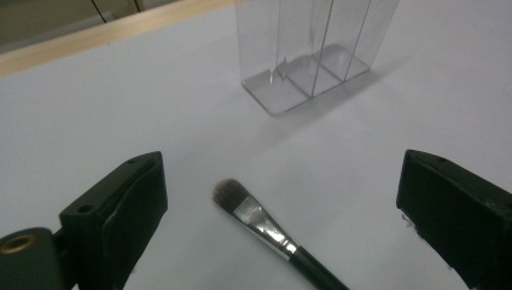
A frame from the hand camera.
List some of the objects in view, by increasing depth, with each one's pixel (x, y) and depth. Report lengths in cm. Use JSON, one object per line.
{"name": "black makeup brush", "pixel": [231, 195], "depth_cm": 18.0}
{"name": "clear plastic organizer", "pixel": [292, 52], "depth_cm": 18.5}

